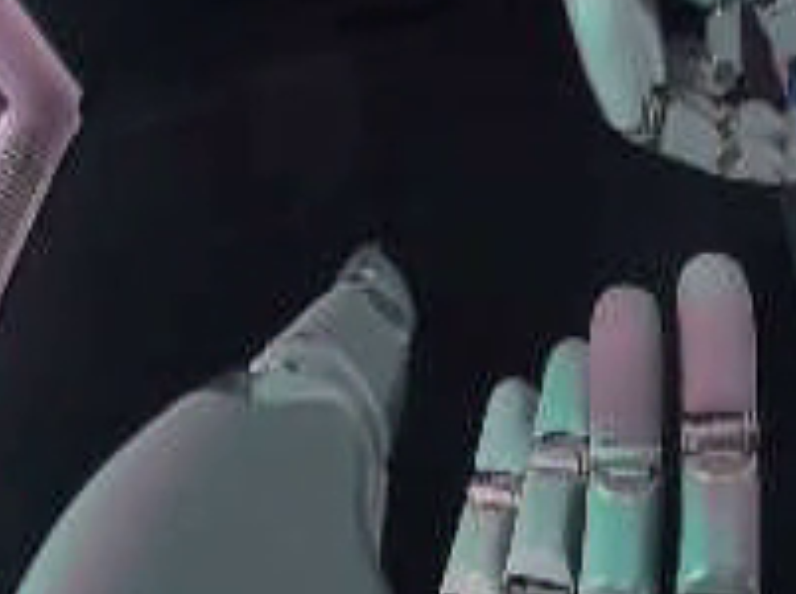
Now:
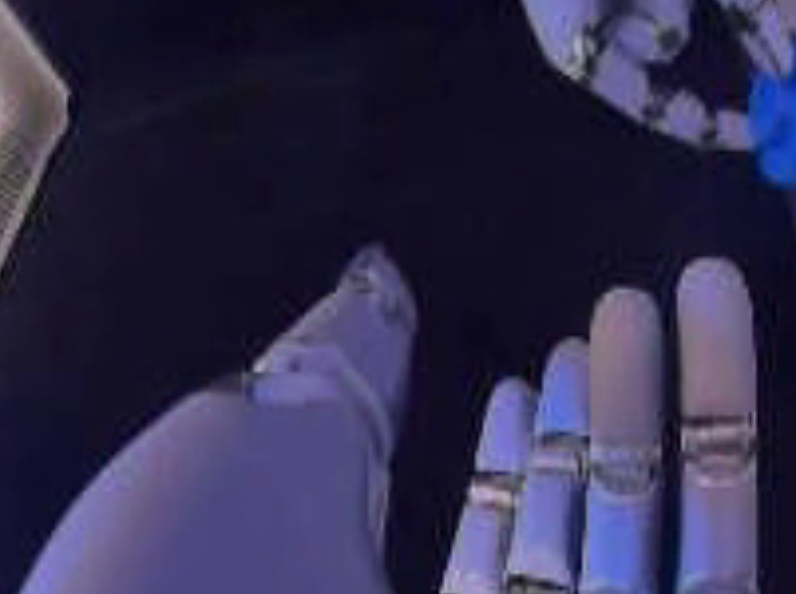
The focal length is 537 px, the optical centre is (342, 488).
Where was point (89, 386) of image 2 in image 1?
[99, 386]
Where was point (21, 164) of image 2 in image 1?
[32, 164]
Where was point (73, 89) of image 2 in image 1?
[85, 90]
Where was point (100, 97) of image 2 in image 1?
[112, 98]
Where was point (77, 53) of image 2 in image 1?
[89, 55]
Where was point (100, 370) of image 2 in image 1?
[111, 371]
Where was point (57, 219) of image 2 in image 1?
[68, 220]
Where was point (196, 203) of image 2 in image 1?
[206, 208]
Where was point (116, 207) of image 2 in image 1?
[127, 210]
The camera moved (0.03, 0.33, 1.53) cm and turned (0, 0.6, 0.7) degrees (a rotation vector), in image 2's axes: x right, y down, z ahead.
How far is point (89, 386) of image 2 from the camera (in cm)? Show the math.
Match in image 1: (99, 386)
Lens distortion: too large to triangulate
Depth by eye ≈ 92.3 cm
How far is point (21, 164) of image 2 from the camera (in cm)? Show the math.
Match in image 1: (32, 164)
Lens distortion: too large to triangulate
Depth by eye ≈ 133.1 cm
